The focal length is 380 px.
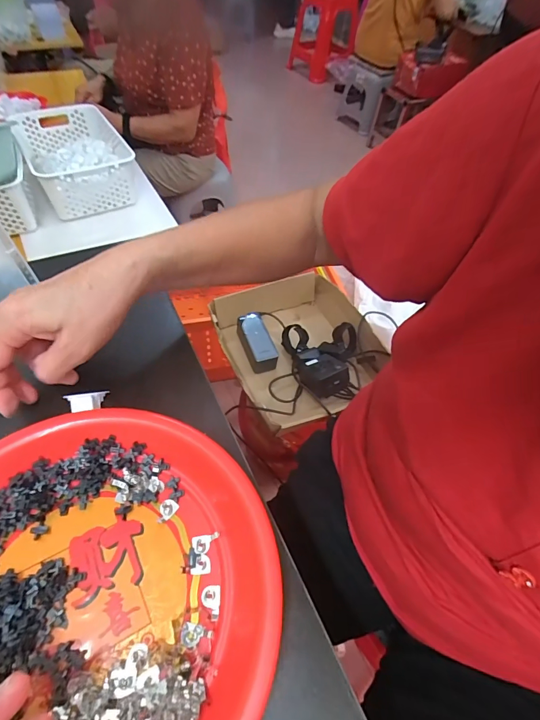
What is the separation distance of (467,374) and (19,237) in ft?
3.00

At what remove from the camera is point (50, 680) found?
0.20 m

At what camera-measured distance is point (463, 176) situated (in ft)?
0.68

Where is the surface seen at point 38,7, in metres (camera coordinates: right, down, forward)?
(-1.102, -1.671, 1.758)

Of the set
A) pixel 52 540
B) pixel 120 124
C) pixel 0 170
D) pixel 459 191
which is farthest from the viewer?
pixel 120 124

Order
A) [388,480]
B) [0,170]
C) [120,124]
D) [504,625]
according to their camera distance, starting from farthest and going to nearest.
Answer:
[120,124] → [0,170] → [388,480] → [504,625]

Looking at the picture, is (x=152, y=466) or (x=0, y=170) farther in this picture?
(x=0, y=170)

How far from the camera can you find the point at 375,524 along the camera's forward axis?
36.9cm

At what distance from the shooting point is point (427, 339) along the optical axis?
25.7cm

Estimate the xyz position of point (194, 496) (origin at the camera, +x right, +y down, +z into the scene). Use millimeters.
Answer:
(-55, 98, 269)

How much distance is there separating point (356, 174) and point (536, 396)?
0.637 feet

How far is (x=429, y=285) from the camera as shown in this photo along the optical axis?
261mm

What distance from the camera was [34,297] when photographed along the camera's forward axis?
24.9cm

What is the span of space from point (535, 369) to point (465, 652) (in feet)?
0.88

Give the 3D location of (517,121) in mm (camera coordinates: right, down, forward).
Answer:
(113, -109, 178)

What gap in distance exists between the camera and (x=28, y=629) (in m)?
0.21

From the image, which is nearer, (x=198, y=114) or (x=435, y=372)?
(x=435, y=372)

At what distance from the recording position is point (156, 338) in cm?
35.1

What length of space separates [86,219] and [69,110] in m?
0.33

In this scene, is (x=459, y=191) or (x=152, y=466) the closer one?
(x=459, y=191)

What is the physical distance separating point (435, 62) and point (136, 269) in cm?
256.8

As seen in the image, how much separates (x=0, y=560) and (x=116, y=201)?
0.83 m

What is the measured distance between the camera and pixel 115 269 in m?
0.27
